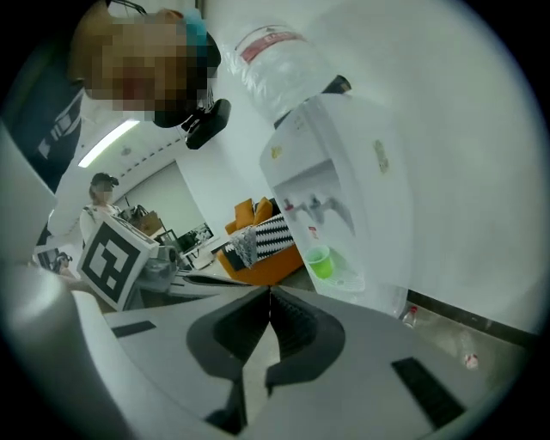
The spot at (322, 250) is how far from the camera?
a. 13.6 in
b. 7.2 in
a
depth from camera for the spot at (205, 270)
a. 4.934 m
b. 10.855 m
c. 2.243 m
c
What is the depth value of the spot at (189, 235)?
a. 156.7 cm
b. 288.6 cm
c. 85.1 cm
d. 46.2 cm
b
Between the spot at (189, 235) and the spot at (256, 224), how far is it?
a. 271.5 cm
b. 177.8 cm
a
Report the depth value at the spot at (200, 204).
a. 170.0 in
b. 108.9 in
b
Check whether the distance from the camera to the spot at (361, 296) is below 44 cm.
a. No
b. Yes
b
